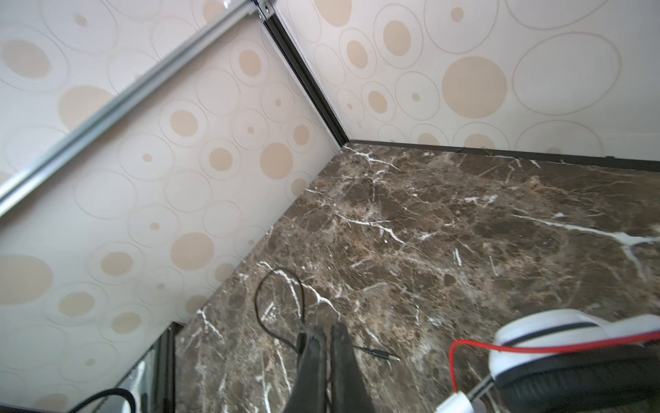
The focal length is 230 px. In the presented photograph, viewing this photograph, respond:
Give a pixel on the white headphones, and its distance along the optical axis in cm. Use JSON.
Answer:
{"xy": [557, 329], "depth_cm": 16.4}

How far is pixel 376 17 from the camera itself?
0.417m

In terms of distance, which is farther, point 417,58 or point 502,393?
point 417,58

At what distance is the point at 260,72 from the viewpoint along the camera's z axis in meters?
0.630

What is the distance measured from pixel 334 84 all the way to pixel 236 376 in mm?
665

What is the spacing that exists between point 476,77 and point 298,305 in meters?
0.479

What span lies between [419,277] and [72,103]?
71.1 centimetres

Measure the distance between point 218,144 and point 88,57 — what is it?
0.882 ft

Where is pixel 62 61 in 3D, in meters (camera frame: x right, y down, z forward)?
(-0.507, -0.251, 0.438)

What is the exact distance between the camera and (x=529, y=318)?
0.598 ft

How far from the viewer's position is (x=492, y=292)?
0.280m

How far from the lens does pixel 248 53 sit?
23.77 inches

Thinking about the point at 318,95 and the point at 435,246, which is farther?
the point at 318,95

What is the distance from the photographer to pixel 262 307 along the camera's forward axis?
1.606ft

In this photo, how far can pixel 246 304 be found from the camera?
525 mm

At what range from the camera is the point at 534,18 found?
0.281 meters

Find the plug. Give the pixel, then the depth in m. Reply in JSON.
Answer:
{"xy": [383, 354], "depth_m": 0.301}

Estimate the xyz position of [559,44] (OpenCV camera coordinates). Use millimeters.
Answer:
(280, -181, 281)
